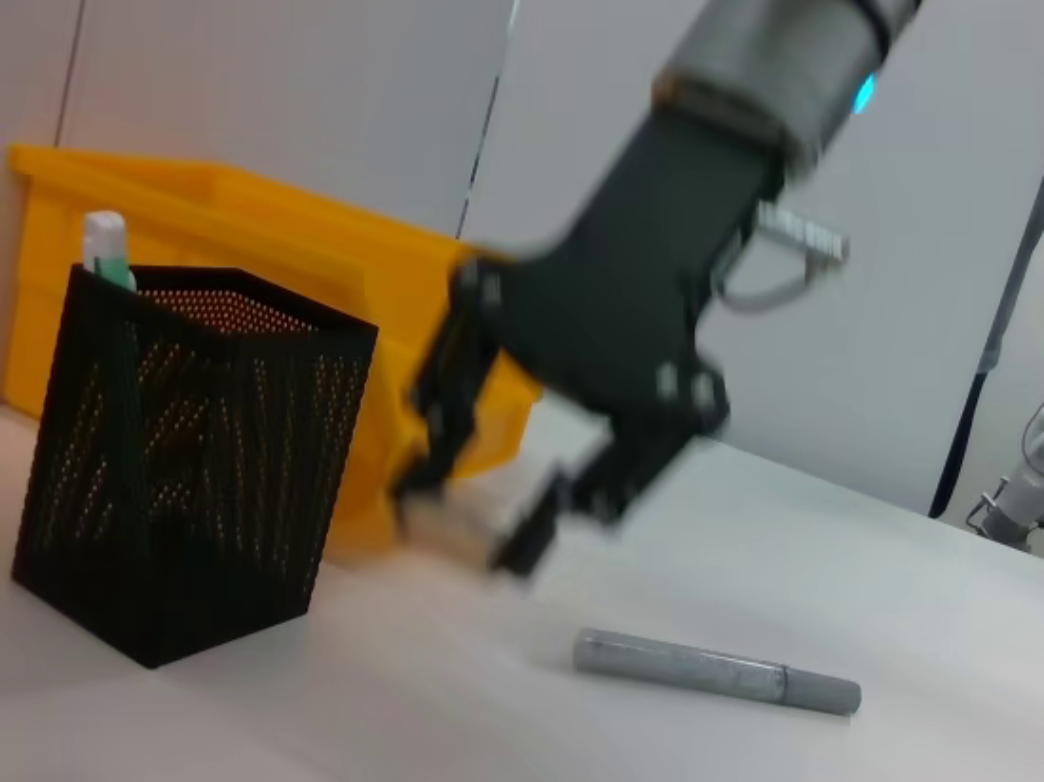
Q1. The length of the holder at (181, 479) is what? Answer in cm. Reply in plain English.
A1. The maximum extent of the holder at (181, 479) is roughly 14.3 centimeters.

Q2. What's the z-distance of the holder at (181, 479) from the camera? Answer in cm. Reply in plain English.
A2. In this image, the depth of the holder at (181, 479) is roughly 34.9 centimeters.

